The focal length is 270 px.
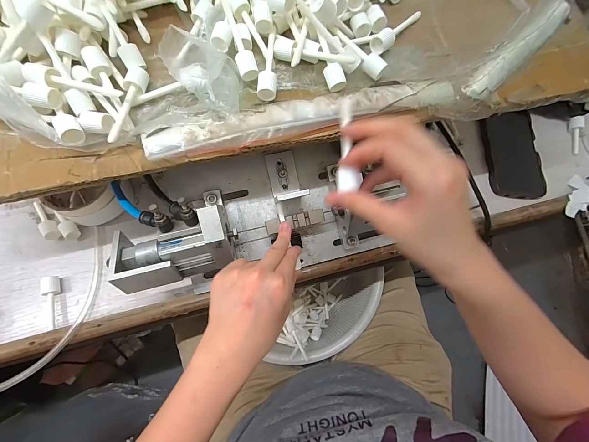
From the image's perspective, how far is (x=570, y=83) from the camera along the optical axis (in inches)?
11.39

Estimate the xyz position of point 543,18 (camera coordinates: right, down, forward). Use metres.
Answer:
(0.252, -0.205, 0.273)

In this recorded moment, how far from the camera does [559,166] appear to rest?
1.430 ft

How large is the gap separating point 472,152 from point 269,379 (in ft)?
1.67

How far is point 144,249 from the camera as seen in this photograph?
0.29 meters

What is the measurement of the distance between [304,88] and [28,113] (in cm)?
24.1

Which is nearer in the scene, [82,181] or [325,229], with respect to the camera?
[82,181]

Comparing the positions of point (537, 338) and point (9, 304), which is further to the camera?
point (9, 304)

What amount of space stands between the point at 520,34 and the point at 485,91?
83 mm

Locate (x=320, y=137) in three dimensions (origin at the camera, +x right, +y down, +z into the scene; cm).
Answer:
(2.5, -8.2, 26.4)

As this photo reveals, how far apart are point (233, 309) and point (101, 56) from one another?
0.26 m

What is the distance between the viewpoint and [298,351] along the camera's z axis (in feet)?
1.62

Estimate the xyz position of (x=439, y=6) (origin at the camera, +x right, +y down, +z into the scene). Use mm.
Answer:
(170, -251, 316)

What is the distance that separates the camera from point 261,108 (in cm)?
25.5

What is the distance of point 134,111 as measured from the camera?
260 millimetres

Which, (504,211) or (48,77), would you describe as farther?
(504,211)

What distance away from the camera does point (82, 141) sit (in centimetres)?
24.2

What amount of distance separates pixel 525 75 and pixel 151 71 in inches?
15.50

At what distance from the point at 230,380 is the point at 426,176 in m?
0.22

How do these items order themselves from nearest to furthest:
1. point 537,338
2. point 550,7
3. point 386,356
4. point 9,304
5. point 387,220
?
point 387,220, point 537,338, point 550,7, point 9,304, point 386,356

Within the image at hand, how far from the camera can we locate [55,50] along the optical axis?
24.2cm

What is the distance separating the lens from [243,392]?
0.44 metres

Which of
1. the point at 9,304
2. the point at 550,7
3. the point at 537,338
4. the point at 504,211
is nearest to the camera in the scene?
the point at 537,338
